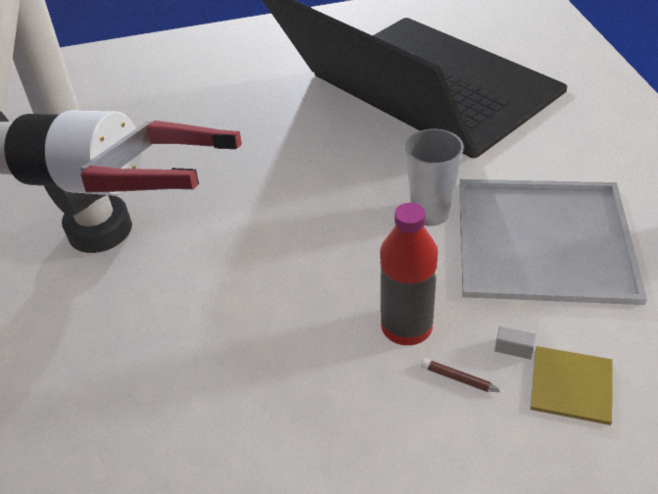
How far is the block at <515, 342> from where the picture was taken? 0.79 m
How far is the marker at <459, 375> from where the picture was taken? 0.78 m
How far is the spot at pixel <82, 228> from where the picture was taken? 0.94 m
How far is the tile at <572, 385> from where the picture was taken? 0.77 m
